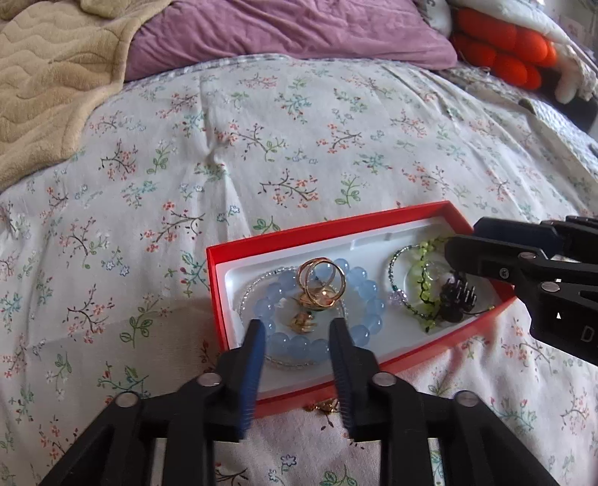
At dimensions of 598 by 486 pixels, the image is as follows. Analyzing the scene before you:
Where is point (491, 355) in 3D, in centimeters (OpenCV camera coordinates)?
(14.8, 8.0, 16.3)

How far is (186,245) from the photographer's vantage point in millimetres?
210

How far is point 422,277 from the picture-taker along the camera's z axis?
6.65 inches

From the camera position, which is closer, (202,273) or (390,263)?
(390,263)

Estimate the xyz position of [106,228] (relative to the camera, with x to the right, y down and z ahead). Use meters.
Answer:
(-0.186, -0.022, 0.216)

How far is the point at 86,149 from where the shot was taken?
0.266m

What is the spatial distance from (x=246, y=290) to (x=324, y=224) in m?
0.061

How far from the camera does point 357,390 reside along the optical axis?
0.072 metres

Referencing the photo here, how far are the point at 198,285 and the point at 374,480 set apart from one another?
18.2 cm

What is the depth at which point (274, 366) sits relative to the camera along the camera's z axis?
130 millimetres

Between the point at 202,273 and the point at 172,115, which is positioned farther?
the point at 172,115

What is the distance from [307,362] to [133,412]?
0.091m

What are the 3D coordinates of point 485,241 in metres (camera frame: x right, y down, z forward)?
(0.088, -0.005, 0.109)

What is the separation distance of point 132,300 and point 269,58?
443mm

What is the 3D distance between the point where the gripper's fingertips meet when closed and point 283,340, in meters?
0.015

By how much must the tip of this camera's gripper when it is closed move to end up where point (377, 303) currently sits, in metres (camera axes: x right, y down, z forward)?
(0.045, -0.005, 0.022)

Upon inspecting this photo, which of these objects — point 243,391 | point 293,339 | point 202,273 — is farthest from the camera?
point 202,273

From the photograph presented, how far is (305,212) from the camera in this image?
240 mm

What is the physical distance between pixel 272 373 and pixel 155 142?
0.289 metres

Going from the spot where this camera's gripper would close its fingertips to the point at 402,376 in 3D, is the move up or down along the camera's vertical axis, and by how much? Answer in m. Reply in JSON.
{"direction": "down", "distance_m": 0.048}

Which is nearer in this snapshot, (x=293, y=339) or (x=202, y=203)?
(x=293, y=339)

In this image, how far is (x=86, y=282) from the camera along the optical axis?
18.4 cm

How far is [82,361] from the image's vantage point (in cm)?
14.6

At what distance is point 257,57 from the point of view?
0.399 metres

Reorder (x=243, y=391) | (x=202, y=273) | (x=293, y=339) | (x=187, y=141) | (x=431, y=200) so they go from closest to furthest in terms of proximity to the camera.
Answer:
1. (x=243, y=391)
2. (x=293, y=339)
3. (x=202, y=273)
4. (x=431, y=200)
5. (x=187, y=141)

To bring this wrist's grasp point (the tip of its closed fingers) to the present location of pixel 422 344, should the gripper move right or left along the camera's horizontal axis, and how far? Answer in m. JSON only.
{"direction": "right", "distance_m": 0.061}

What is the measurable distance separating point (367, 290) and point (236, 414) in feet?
0.361
